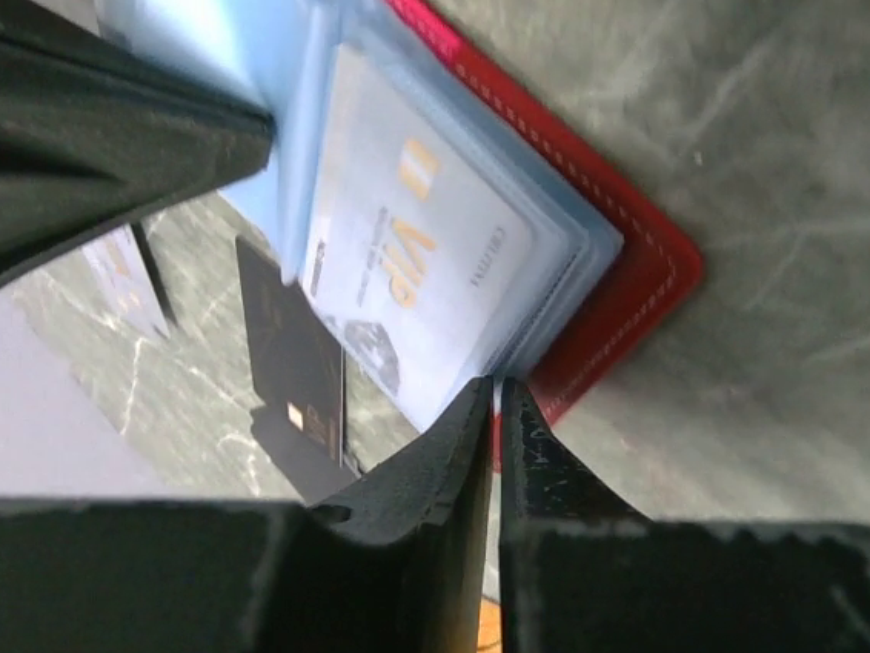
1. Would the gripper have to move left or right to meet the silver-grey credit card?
left
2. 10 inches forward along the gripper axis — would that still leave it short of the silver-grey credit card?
no
